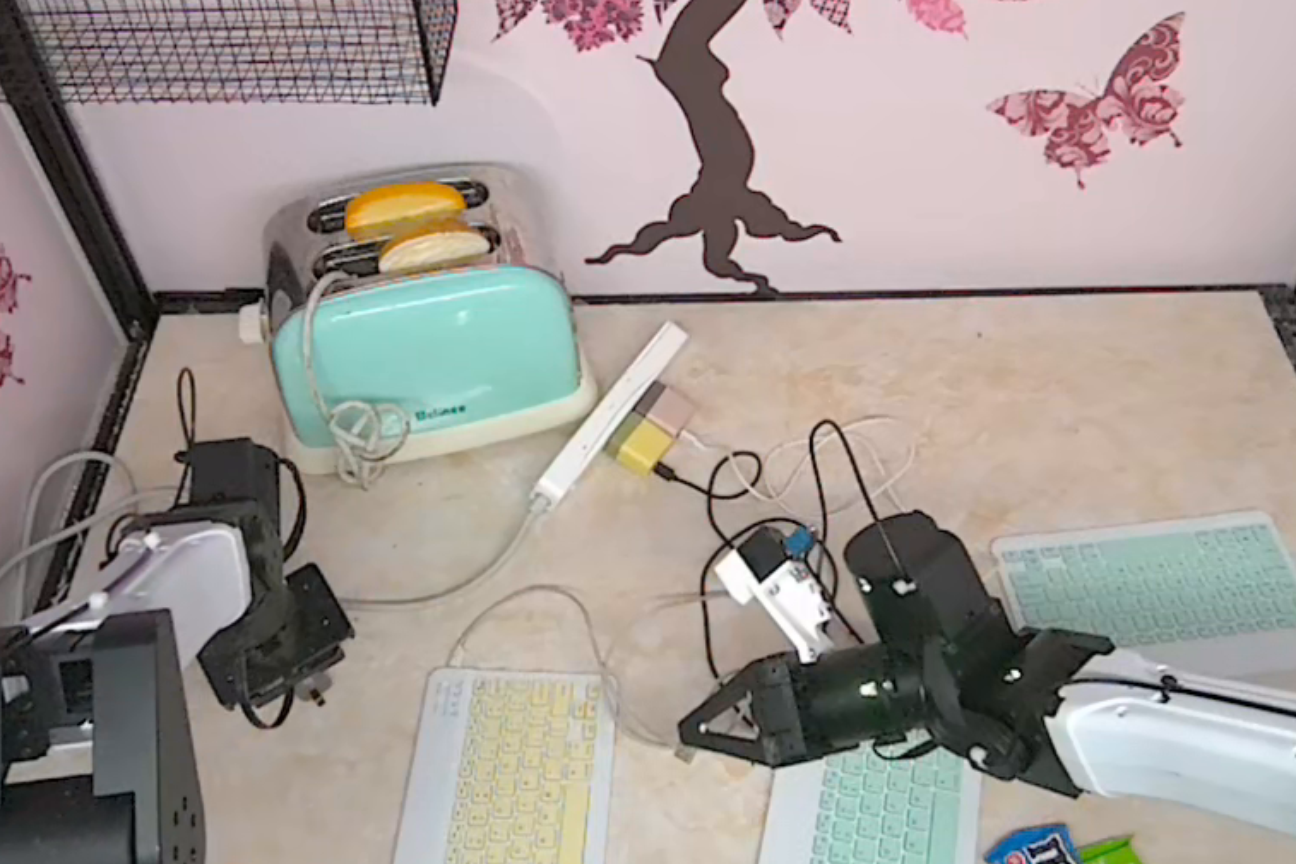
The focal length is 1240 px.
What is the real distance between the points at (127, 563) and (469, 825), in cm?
37.1
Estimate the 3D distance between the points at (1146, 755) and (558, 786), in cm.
45.8
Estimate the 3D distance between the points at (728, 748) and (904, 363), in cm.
51.5
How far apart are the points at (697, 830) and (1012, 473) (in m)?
0.430
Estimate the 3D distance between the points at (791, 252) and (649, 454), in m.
0.278
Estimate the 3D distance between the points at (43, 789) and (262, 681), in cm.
36.0
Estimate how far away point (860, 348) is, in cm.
120.5
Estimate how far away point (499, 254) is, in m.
1.038
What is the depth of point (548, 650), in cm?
99.8
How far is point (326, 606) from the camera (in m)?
0.892
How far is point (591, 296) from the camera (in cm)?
125.6
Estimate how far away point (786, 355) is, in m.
1.195
